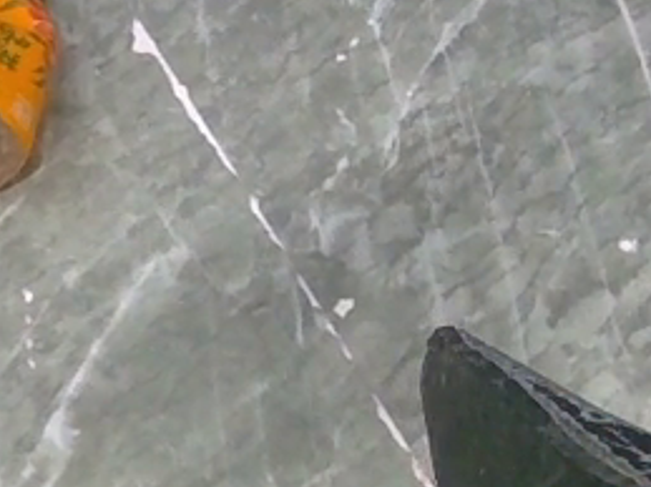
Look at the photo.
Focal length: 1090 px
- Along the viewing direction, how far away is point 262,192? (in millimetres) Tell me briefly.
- Somewhere near 459 mm.
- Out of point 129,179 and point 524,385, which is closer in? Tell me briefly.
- That's point 524,385.
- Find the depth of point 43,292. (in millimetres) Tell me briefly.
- It's roughly 438 mm from the lens.
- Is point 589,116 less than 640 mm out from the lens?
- yes
